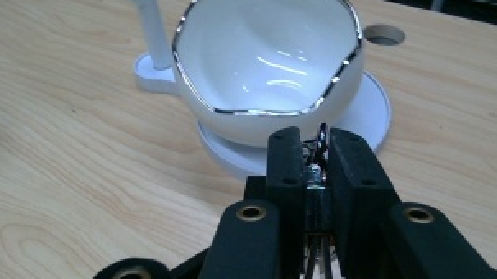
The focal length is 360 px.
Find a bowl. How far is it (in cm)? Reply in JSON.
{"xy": [266, 43], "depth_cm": 30.9}
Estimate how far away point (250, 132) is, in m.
0.232
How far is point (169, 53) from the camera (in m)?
0.348
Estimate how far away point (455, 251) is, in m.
0.060
